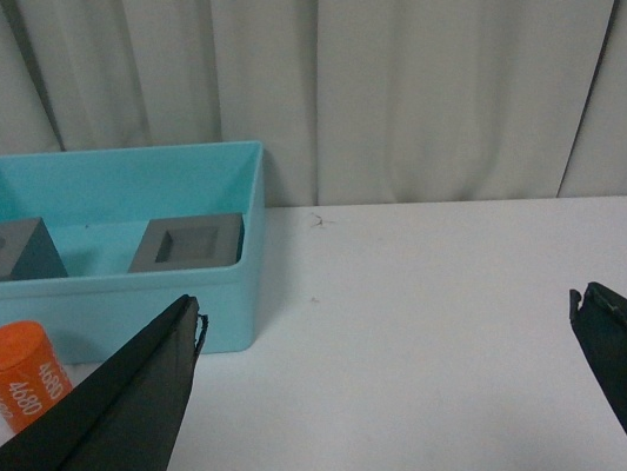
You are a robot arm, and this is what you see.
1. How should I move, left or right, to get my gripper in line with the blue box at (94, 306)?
Left
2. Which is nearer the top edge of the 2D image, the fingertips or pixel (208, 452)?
The fingertips
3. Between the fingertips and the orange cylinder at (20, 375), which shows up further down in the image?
The orange cylinder at (20, 375)
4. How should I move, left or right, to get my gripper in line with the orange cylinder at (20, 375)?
Left
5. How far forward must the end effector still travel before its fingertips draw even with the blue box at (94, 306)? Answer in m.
0.195 m
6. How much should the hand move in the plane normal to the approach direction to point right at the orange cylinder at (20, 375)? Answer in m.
0.219 m left and 0.193 m down
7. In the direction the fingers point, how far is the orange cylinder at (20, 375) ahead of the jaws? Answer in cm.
13.4 cm
